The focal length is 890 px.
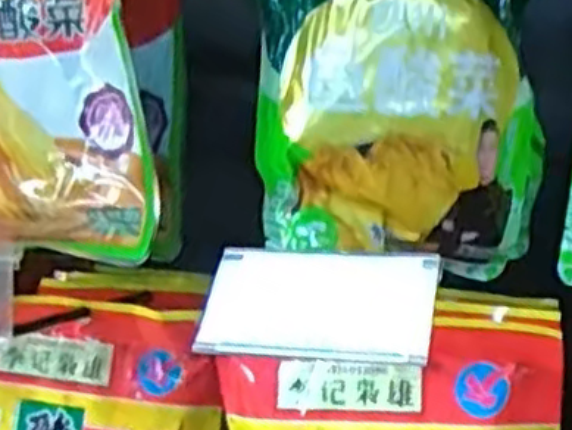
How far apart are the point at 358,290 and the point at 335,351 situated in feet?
0.080

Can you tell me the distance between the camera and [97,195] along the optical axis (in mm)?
438

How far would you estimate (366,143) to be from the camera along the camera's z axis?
1.360 feet

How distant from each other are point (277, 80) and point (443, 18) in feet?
0.273

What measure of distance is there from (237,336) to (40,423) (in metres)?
0.235

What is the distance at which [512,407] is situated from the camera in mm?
393

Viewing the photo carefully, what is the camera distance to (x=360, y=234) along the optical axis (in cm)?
42.1

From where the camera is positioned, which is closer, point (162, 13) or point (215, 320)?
point (215, 320)

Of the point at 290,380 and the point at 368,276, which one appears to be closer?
the point at 368,276

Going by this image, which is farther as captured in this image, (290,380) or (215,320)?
(290,380)

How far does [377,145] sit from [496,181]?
0.232ft

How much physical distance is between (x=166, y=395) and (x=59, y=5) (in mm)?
204

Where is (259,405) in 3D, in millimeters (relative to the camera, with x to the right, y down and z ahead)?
(-12, 91, 425)

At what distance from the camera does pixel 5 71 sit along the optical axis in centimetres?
45.2

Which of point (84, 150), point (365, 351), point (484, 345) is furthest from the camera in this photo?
point (84, 150)

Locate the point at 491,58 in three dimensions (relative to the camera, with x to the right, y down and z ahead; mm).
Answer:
(99, -76, 420)

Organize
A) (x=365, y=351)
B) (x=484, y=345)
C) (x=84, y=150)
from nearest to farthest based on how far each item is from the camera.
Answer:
(x=365, y=351) → (x=484, y=345) → (x=84, y=150)

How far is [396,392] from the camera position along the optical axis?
408mm

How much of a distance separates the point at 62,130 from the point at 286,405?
169 millimetres

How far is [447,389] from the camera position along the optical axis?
0.401 meters

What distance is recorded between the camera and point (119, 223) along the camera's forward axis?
43.3 centimetres

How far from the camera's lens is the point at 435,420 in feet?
1.317

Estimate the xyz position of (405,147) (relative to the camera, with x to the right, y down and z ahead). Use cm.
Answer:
(5.6, -3.1, 41.4)
